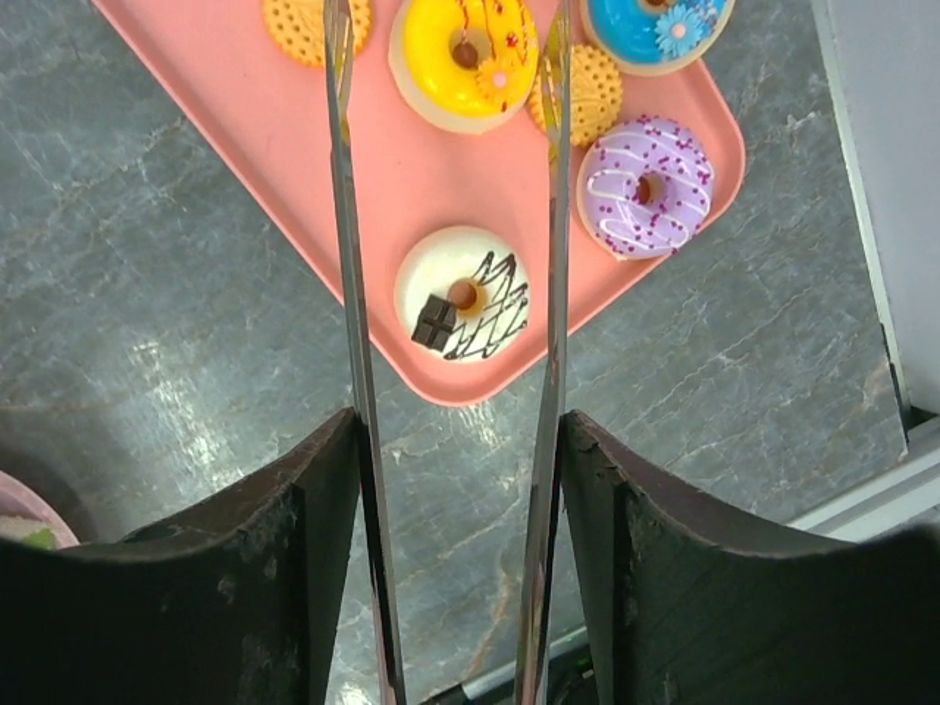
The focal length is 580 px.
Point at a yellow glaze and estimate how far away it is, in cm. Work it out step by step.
Position in the image: (485, 91)
Opposite edges: (406, 58), (536, 58)
Size in pixels = 536 − 406 = 130 px
Actual size ≈ 5.9 cm
Depth = focal length × actual size ÷ size in pixels = 580 × 5.9 ÷ 130 = 26.3 cm
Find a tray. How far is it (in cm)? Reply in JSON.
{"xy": [426, 179], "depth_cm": 28.8}
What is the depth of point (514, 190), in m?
0.297
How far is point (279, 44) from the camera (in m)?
0.257
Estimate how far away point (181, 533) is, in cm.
7.4
